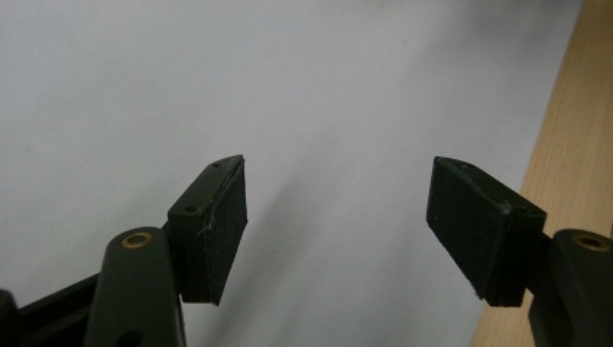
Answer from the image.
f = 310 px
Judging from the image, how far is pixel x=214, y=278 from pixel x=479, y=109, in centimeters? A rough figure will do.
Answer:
about 18 cm
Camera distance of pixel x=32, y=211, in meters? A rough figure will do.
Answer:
about 0.13 m
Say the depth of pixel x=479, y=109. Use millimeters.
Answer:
about 185 mm
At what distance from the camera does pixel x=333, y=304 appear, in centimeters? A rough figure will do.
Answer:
about 14 cm
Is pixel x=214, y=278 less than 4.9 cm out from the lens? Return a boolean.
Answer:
false
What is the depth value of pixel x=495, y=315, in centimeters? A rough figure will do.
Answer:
about 16 cm
